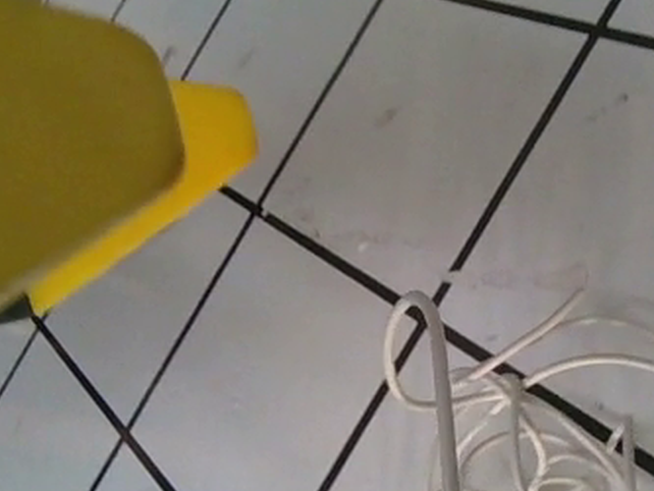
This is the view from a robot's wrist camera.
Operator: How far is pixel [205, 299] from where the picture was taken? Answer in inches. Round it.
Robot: Maybe 12 in.
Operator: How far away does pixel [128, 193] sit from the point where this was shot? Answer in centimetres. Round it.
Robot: Pixel [128, 193] sits about 7 cm away.
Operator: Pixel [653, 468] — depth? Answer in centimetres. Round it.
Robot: Pixel [653, 468] sits about 17 cm away.
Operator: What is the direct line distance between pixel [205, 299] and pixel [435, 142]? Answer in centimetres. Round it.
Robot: ~11 cm
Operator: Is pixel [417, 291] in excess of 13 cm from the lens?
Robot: yes
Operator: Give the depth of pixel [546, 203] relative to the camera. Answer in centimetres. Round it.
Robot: Approximately 22 cm.
